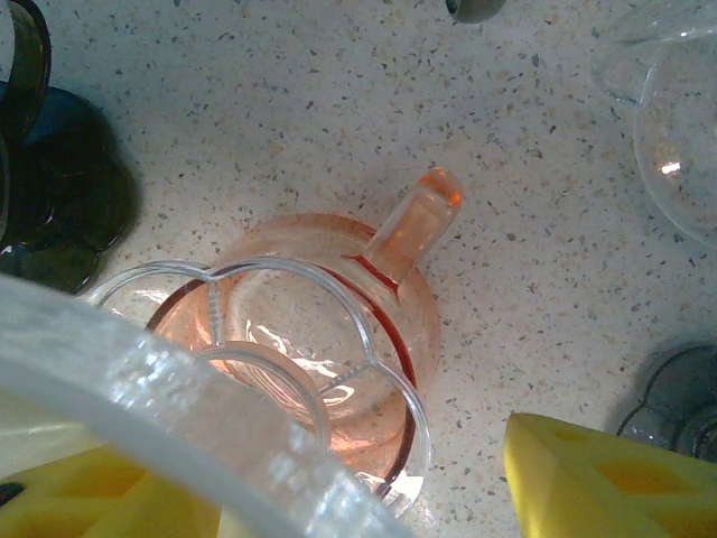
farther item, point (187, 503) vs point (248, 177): Point (248, 177).
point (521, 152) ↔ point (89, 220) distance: 18.9 centimetres.
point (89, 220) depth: 18.9 centimetres.
